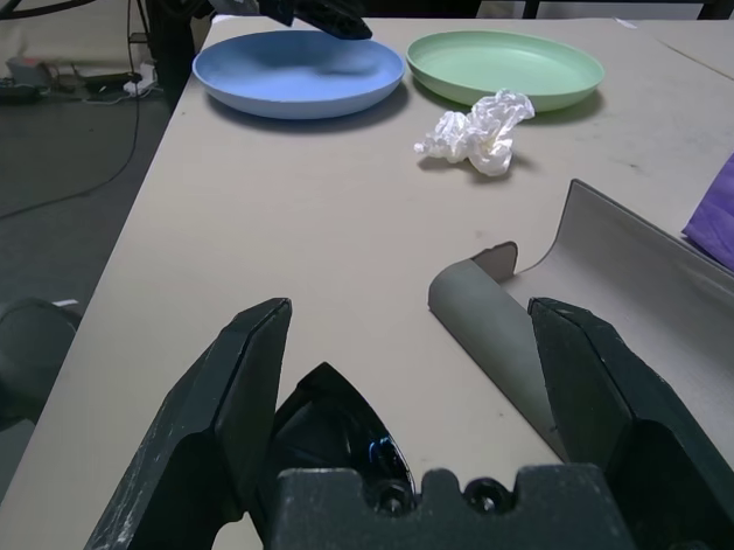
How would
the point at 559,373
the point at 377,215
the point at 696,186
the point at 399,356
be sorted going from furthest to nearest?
the point at 696,186 → the point at 377,215 → the point at 399,356 → the point at 559,373

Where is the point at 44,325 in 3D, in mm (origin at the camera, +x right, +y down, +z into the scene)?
(-259, 40, 363)

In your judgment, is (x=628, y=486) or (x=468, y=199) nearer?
(x=628, y=486)

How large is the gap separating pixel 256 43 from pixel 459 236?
0.335 m

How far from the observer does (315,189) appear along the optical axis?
11.85 inches

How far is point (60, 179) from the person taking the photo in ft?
5.934

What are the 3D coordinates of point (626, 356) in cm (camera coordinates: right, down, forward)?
(5.1, 1.6, 9.0)

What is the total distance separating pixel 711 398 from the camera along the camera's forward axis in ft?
0.641

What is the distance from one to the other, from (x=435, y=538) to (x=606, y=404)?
0.155 ft

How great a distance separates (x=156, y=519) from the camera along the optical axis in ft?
0.216

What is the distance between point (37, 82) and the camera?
2.267 metres

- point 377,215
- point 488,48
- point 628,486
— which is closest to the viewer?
point 628,486

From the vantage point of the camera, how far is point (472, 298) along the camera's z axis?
0.663ft

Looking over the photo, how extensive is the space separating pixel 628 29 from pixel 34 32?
259.0 centimetres

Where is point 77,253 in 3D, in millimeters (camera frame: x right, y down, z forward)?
(-950, -70, 1486)

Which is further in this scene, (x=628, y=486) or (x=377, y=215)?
(x=377, y=215)

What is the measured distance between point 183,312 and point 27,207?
1.875 meters

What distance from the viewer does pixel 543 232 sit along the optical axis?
0.922 feet

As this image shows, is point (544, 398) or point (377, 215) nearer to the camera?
point (544, 398)

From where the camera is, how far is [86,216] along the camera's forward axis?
164.0 cm

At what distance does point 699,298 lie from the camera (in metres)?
0.193

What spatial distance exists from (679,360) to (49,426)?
0.264 metres

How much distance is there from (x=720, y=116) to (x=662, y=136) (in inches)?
3.72
